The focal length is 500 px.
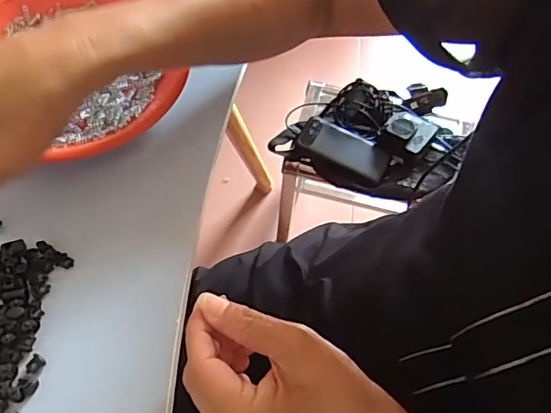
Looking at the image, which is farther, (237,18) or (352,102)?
(352,102)

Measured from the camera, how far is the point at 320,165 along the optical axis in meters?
0.829

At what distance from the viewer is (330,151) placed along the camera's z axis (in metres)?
0.815

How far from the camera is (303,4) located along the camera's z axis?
0.385 metres

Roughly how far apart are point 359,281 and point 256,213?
696mm

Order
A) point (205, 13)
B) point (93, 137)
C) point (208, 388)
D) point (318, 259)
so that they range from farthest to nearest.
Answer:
point (318, 259), point (93, 137), point (205, 13), point (208, 388)

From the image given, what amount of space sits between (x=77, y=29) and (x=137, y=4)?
5.2 cm

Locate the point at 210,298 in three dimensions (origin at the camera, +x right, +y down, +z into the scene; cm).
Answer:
(-3.8, 5.4, 29.6)

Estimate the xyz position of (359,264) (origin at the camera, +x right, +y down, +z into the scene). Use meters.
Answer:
(0.077, 0.053, 0.460)

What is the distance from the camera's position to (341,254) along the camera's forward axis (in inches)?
19.91

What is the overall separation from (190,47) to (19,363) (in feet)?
0.759

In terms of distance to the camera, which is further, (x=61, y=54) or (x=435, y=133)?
(x=435, y=133)

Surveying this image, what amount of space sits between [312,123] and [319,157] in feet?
0.206

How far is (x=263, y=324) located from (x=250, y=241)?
81.7 cm

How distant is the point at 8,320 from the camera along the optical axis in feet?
1.039

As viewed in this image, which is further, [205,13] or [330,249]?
[330,249]

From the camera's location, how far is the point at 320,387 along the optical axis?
0.903 ft

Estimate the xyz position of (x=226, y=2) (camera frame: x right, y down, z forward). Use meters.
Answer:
(-0.034, -0.140, 0.347)

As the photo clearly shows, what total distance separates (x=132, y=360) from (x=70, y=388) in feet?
0.125

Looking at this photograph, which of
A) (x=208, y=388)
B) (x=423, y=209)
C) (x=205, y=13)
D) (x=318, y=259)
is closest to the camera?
(x=208, y=388)

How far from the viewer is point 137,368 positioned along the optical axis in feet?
1.037

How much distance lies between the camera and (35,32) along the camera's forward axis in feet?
0.959

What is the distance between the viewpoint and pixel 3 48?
282 millimetres
